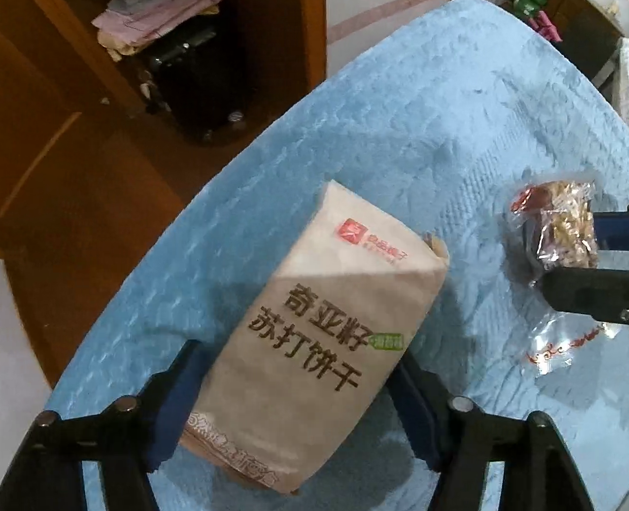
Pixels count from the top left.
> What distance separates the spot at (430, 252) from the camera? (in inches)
Looks like 5 in.
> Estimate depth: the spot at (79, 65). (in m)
The camera is 0.60 m from the spot at (79, 65).
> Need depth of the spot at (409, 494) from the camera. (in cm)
Approximately 10 cm.
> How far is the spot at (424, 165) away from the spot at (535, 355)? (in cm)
roughly 11 cm
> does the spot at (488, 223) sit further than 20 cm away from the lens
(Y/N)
N
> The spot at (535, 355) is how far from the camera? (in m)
Approximately 0.11 m.
